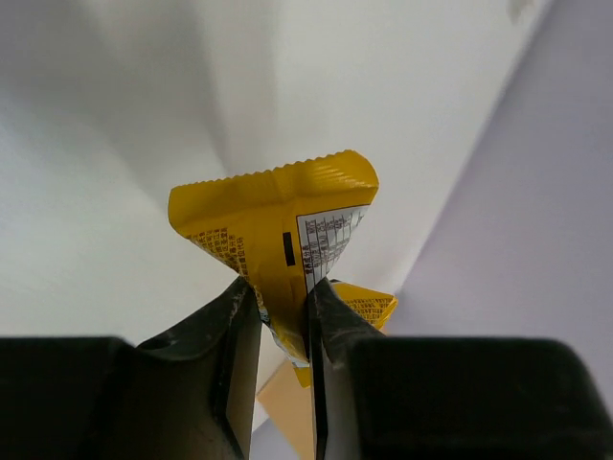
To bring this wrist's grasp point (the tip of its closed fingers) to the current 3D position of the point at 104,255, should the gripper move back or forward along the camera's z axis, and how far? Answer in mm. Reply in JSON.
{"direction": "forward", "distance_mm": 24}

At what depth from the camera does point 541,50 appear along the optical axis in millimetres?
341

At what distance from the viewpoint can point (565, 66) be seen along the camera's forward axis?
333 millimetres

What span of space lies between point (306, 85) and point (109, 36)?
0.321ft

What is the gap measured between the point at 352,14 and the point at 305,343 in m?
0.150

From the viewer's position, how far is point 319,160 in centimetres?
10.6

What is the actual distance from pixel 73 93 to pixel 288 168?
73mm

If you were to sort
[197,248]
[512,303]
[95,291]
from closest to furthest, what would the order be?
[95,291] < [197,248] < [512,303]

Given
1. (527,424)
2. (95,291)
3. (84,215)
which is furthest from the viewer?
(95,291)

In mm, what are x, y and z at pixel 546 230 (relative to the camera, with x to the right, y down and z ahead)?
(308, -4, 464)

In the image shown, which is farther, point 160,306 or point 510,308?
point 510,308

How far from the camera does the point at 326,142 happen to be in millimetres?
237

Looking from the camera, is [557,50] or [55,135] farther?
[557,50]

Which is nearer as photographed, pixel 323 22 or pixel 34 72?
pixel 34 72

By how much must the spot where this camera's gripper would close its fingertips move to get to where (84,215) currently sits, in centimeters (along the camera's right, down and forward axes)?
(-8.1, -2.4, 0.1)

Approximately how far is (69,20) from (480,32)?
28.0 cm

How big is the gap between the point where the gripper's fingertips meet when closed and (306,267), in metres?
0.036

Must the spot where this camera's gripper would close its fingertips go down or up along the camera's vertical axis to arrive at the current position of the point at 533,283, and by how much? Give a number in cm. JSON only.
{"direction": "down", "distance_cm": 5.5}

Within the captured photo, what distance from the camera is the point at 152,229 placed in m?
0.183

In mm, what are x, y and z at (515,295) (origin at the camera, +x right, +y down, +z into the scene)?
(345, 99, 594)

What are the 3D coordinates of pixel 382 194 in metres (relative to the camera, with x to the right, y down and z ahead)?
(0.083, -0.039, 0.374)

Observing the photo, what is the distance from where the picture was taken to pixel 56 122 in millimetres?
119

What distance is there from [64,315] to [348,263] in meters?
0.325

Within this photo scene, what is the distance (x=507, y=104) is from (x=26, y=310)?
1.487ft

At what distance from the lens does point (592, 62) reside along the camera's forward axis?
31.5cm

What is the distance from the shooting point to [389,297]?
18.6cm

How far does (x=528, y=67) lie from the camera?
0.359m
